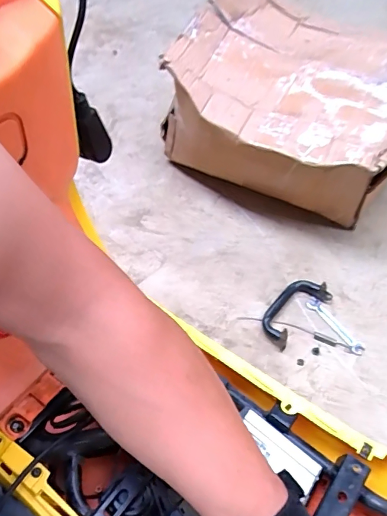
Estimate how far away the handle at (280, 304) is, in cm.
78.3
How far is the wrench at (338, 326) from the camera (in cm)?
77.5
